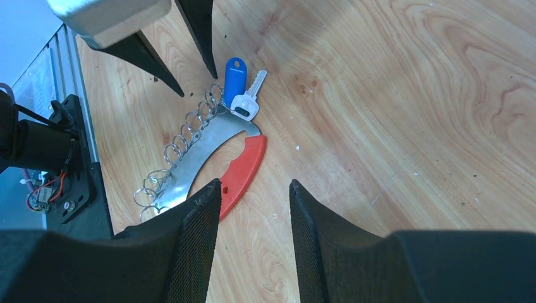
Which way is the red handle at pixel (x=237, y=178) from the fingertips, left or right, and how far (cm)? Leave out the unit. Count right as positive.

-2

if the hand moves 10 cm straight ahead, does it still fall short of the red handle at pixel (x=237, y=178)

No

